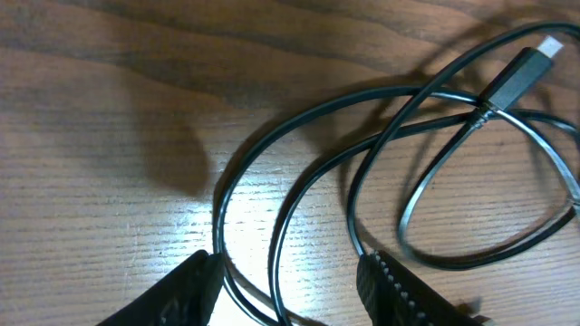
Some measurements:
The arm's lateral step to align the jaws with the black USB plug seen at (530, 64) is 0.101m to the right.
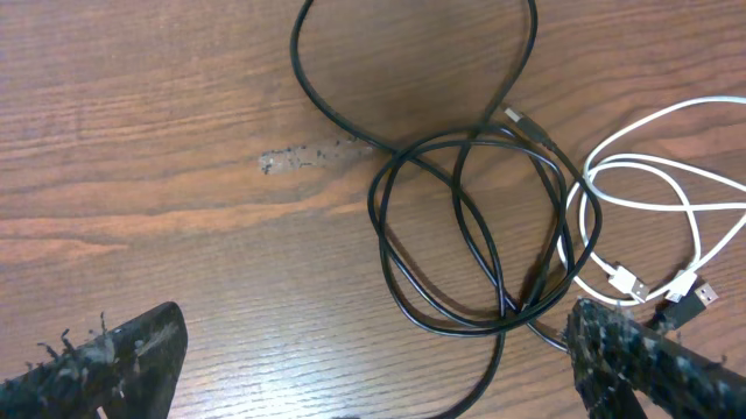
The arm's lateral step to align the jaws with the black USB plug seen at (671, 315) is 0.203m to the right.
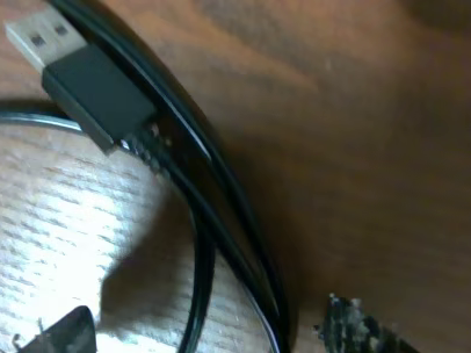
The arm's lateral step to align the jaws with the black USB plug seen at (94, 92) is 0.024m to the left.
